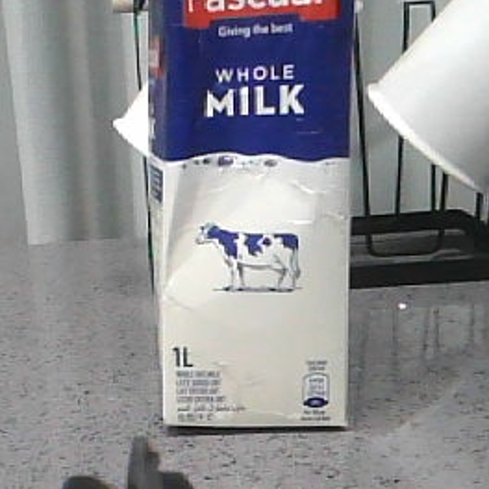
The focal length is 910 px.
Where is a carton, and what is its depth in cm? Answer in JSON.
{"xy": [249, 6], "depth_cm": 31.6}
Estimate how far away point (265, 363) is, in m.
0.357
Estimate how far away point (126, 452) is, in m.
0.364
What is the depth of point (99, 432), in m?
0.383
